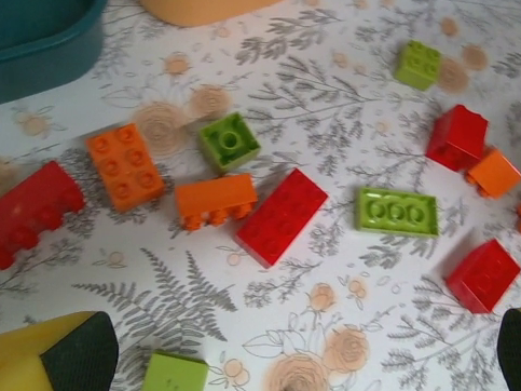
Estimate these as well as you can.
1. If this photo were flipped horizontally, which side of the orange brick located at [131, 177] would the small green cube located at [419, 64] appear on, left or right?
left
2. Which direction, left or right, in the image should the green brick located at [389, 212] be carried to place it onto the orange brick located at [131, 177]?
left
3. For the shortest reach from an image edge to the small green cube located at [419, 64], should the arm enter from the right or left edge?
right
4. Of the two sideways gaps around the green brick located at [389, 212], is the gap to the left border the smaller one?
no
5. Starting a slow downward pan at the top of the picture, which would a viewer see before the other: the small green cube located at [419, 64] or the green brick located at [389, 212]?
the small green cube
